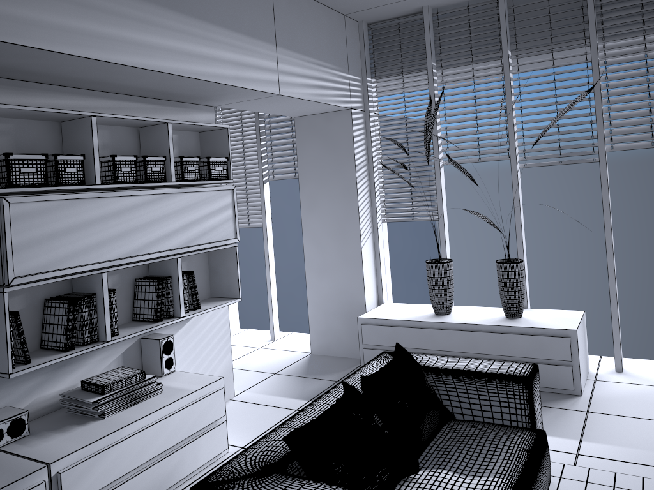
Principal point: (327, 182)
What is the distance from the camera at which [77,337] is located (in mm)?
2952

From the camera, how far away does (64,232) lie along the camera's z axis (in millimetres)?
2803

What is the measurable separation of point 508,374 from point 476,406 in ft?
0.76

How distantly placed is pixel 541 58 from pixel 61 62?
4006 mm

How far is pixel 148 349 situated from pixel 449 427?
1.86 metres

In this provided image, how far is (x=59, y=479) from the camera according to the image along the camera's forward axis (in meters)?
2.41

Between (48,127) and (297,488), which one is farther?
(48,127)

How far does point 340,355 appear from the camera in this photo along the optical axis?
5.10 m

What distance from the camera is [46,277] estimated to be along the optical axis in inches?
106

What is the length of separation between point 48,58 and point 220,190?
150cm

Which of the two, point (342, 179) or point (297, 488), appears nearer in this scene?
point (297, 488)

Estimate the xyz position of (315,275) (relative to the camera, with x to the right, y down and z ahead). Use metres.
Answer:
(-0.10, 0.87, 5.20)

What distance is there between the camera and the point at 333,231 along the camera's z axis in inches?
201

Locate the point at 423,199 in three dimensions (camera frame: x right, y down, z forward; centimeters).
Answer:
(87, 15, 507)

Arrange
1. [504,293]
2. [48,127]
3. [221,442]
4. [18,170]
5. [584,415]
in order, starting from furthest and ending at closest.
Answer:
[504,293] > [584,415] > [221,442] > [48,127] > [18,170]

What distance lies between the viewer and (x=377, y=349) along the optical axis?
455 cm

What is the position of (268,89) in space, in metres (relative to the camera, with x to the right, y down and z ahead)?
(-0.40, -0.64, 3.89)

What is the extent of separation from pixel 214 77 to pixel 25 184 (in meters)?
1.24

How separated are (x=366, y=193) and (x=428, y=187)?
55 centimetres

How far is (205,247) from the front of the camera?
12.0ft

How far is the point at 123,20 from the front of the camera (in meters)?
2.83

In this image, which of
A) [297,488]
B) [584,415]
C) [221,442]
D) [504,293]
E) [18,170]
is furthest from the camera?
[504,293]

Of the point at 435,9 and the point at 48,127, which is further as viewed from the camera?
the point at 435,9
